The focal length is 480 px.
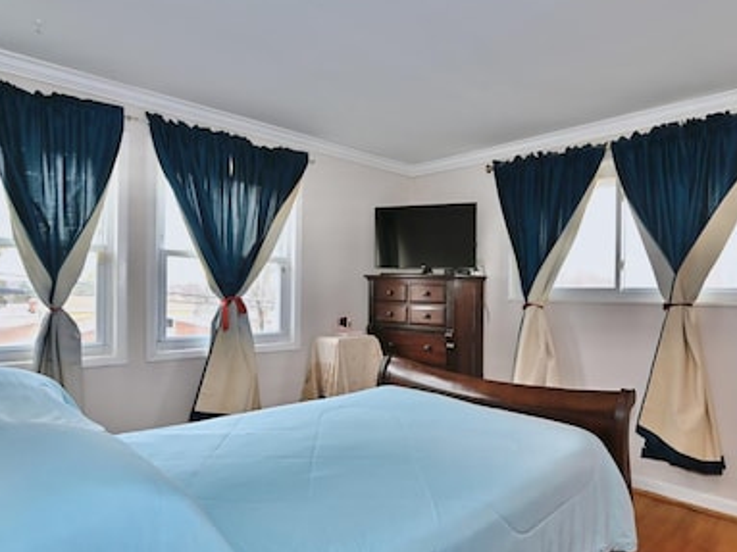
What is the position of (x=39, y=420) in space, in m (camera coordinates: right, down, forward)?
(-0.76, 0.35, 1.33)

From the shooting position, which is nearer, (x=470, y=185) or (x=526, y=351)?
(x=526, y=351)

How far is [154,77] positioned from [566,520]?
306cm

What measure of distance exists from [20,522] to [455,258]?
3250 mm

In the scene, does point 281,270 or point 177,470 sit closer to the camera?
point 177,470

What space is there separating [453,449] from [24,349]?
252 centimetres

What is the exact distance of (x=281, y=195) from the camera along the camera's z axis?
3.72 metres

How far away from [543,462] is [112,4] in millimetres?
2490

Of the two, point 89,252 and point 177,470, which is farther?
point 89,252

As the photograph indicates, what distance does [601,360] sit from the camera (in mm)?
3072

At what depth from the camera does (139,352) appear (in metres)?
3.29

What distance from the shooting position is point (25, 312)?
3051 millimetres

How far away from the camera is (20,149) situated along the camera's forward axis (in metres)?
2.93

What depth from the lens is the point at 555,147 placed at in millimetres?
3422

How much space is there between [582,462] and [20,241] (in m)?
2.96

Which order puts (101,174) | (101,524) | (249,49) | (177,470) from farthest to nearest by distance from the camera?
(101,174) > (249,49) > (177,470) > (101,524)

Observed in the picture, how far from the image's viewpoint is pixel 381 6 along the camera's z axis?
206 cm

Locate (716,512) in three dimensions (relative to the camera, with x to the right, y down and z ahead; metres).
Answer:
(2.03, 1.39, 2.43)

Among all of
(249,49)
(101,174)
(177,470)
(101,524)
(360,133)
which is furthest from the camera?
(360,133)

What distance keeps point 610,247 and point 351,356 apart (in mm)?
2080

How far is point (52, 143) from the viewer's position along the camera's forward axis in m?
3.00

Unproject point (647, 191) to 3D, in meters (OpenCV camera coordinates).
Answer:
(1.75, -0.53, 2.75)

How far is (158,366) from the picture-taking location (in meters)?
3.36
